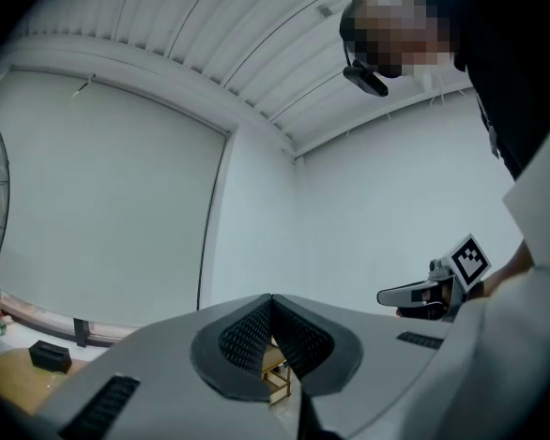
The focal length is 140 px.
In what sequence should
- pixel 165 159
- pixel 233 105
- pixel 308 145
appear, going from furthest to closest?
1. pixel 308 145
2. pixel 233 105
3. pixel 165 159

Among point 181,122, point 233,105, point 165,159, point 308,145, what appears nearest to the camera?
point 165,159

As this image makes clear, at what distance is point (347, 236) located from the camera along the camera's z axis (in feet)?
4.492

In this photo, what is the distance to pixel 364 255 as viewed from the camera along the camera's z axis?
47.55 inches

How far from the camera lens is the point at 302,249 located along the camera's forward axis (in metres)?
1.675

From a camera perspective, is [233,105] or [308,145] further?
[308,145]

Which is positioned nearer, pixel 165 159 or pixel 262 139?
pixel 165 159

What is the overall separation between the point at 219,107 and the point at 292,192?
4.280 feet

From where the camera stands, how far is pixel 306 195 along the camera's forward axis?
1819 mm

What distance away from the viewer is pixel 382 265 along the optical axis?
1.074m

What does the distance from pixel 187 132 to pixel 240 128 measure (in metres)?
0.557

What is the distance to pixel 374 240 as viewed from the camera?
1.181 metres

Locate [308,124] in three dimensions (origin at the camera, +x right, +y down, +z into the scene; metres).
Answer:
(0.452, -1.302, 1.701)

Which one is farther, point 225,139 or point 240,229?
point 225,139

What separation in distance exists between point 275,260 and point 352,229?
847 mm

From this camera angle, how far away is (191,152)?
1133 millimetres

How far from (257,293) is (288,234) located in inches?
28.44

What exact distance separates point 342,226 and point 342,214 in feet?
0.450

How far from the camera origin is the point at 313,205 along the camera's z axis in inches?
68.39

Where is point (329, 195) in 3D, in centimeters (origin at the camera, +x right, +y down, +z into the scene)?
(65.6, -29.5, 162.6)

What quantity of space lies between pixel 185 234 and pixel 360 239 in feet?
5.162

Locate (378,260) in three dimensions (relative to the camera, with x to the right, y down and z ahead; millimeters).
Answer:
(956, 364, 1108)

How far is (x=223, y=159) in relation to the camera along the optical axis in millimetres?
1324
